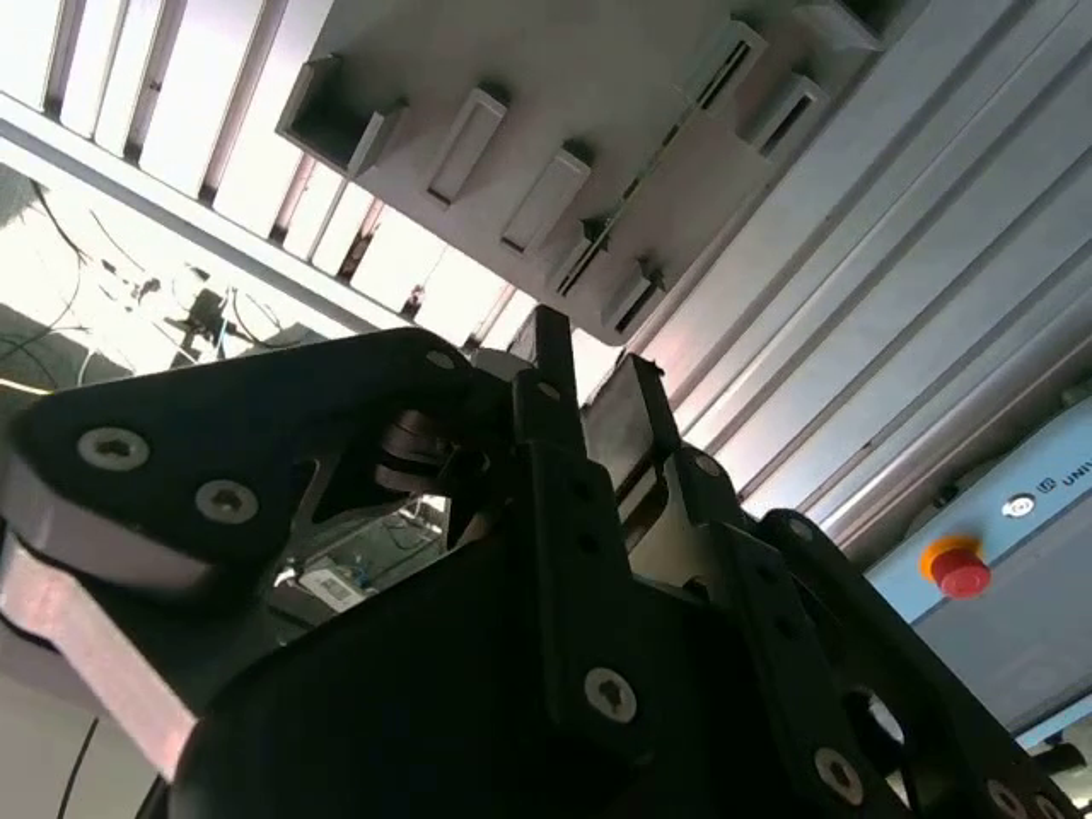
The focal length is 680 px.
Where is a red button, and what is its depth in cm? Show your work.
Position in the image: (961, 575)
Opposite edges: (961, 550), (961, 598)
Span in pixels = 598 - 550 = 48 px
Actual span ≈ 2.8 cm
Depth = focal length · actual span / span in pixels = 680 · 2.8 / 48 = 39.7 cm
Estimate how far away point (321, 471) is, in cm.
9.3
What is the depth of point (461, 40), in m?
0.301
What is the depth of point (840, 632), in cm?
10.6
